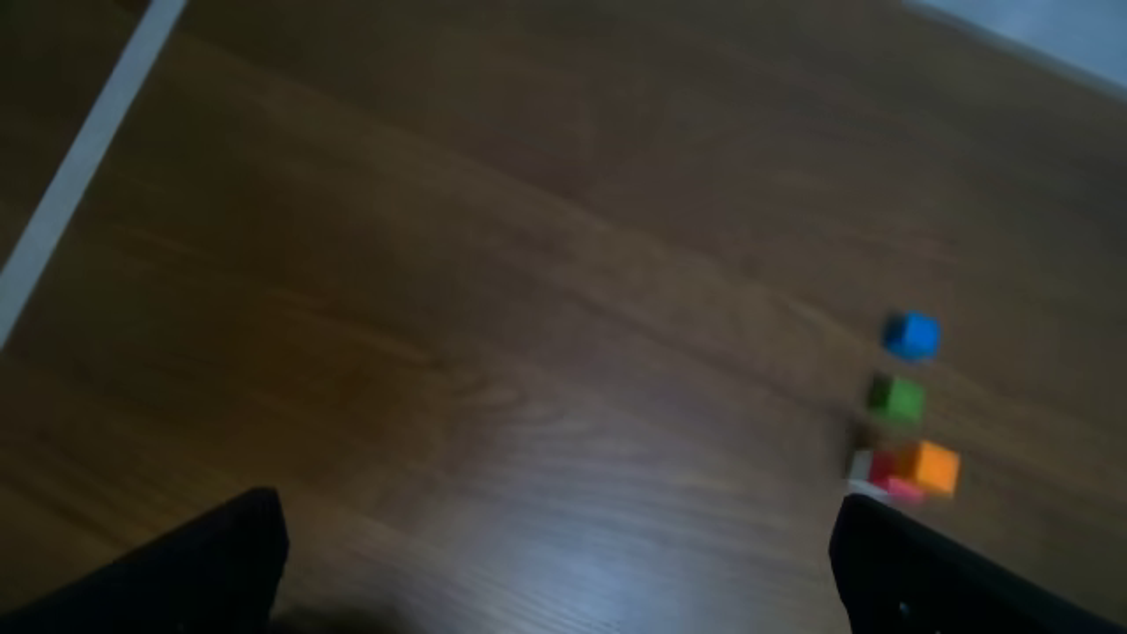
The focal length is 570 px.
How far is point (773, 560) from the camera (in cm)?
41.2
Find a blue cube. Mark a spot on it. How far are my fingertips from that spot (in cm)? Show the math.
Where the fingertips would meet: pixel (552, 529), depth ~ 9.6 cm
Blue cube: pixel (913, 328), depth ~ 45.3 cm
Ahead = object depth - fingertip depth = 45.3 - 9.6 = 35.7 cm
Right of the fingertips ~ 28.9 cm
Down from the fingertips ~ -2.8 cm
Straight-line distance = sqrt(ahead**2 + right**2 + down**2) = sqrt(35.7**2 + 28.9**2 + (-2.8)**2) = 46.0 cm
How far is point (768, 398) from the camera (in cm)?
44.7
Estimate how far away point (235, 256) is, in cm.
42.7
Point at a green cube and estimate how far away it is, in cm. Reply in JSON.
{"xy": [898, 393], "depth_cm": 43.3}
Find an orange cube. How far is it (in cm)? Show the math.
Pixel: (925, 460)
Edge pixels: (921, 487), (935, 443)
Apparent span = sqrt((935 - 921)**2 + (487 - 443)**2) = 46 px
Real span ~ 3.0 cm
Distance = focal length * real span / apparent span = 570 * 3.0 / 46 = 37.2 cm
